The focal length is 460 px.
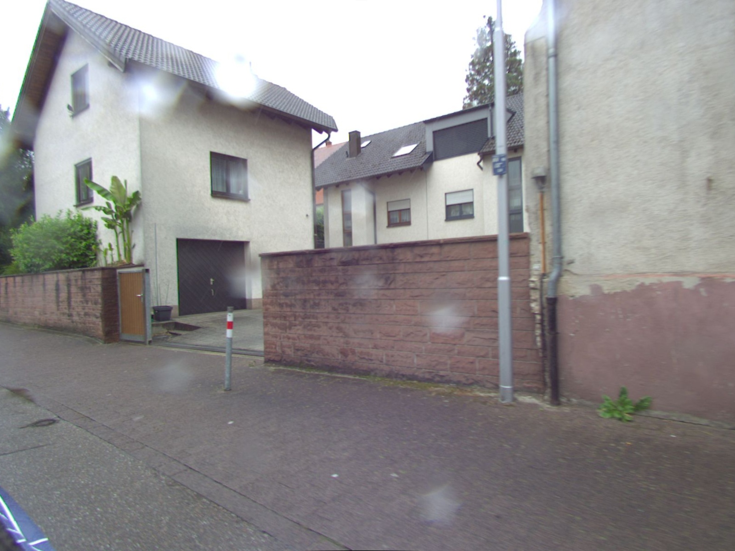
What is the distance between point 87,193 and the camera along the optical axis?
561 inches

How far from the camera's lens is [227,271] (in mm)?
14073

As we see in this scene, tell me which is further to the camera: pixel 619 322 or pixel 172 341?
pixel 172 341

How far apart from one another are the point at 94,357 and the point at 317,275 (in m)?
5.41

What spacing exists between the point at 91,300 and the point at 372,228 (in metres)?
15.4

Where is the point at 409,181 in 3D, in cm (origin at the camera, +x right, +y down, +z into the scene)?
(214, -456, 2287)

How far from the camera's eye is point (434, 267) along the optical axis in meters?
5.44

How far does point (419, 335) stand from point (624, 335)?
2.20 m

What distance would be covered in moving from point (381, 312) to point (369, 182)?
60.2ft

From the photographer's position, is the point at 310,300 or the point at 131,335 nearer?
the point at 310,300

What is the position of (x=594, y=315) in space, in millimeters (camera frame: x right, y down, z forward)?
(2121, 365, 4293)

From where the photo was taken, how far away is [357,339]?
6101mm

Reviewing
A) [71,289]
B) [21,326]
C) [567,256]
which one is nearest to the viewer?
[567,256]

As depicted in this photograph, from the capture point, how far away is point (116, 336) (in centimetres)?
1051

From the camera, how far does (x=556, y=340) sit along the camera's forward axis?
14.7 feet

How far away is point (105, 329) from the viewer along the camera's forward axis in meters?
10.4

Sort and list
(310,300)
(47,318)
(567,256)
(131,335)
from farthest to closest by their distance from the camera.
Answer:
(47,318), (131,335), (310,300), (567,256)

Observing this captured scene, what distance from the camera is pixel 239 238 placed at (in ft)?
46.3

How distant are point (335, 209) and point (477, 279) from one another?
20.5 metres

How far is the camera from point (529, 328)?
15.9ft

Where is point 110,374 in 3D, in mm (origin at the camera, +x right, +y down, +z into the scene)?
(-6533, 2454, 11636)

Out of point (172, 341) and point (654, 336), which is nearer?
point (654, 336)

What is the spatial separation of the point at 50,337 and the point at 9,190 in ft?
26.1
